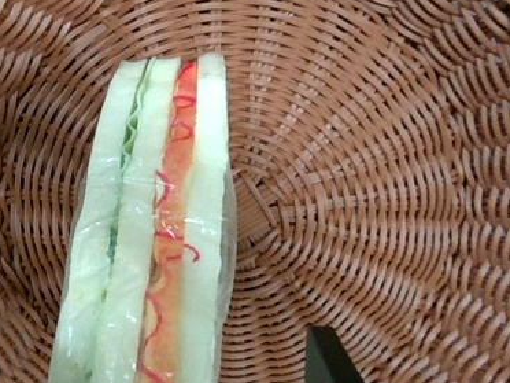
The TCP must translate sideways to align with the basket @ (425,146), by 118 millimetres to the right.
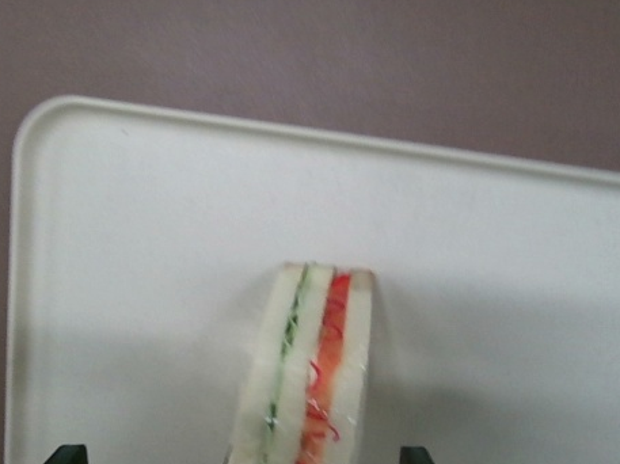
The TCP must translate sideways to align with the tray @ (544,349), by 144 millimetres to the right.
